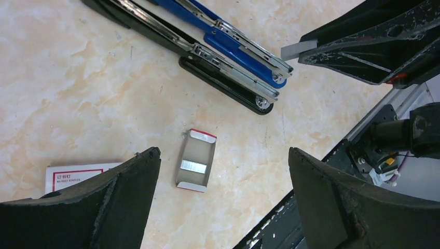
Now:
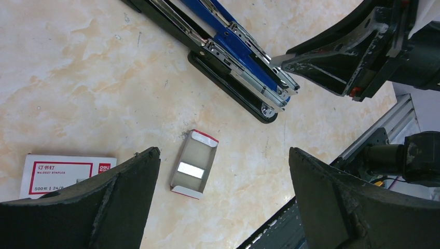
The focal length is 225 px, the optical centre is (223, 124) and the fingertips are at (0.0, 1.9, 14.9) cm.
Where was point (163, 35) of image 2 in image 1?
[153, 46]
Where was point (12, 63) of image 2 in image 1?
[25, 91]
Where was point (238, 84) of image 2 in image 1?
[229, 81]
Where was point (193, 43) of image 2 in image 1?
[181, 50]
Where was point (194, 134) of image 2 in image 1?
[193, 133]
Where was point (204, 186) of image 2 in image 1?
[207, 180]
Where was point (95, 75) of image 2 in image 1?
[96, 91]
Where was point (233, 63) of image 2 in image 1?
[222, 61]
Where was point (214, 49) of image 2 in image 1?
[201, 51]
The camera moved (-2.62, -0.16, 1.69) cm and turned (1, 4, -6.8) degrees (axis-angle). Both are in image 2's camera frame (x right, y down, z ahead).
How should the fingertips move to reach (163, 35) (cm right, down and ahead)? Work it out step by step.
Same point in image 1: (153, 46)
Lens distortion: small, but the shift is too small to rely on once the turn is undone
Depth ≈ 26.4 cm
Right of the camera = (x - centre x) · depth / focal length = (163 - 223) · 26.4 / 225 = -7.0 cm
Down from the camera = (y - centre y) · depth / focal length = (35 - 124) · 26.4 / 225 = -10.4 cm
From the fingertips = (right, down, depth) - fingertips = (-7.0, -10.4, 26.4) - (0.0, 1.9, 14.9) = (-7.0, -12.3, 11.5) cm
Between the fingers? no
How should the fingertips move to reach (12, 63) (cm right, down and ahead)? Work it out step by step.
Same point in image 1: (25, 91)
Lens distortion: small, but the shift is too small to rely on once the turn is undone
Depth ≈ 19.0 cm
Right of the camera ≈ -18.1 cm
Down from the camera ≈ -5.2 cm
From the fingertips = (right, down, depth) - fingertips = (-18.1, -5.2, 19.0) - (0.0, 1.9, 14.9) = (-18.1, -7.1, 4.1) cm
Between the fingers? no
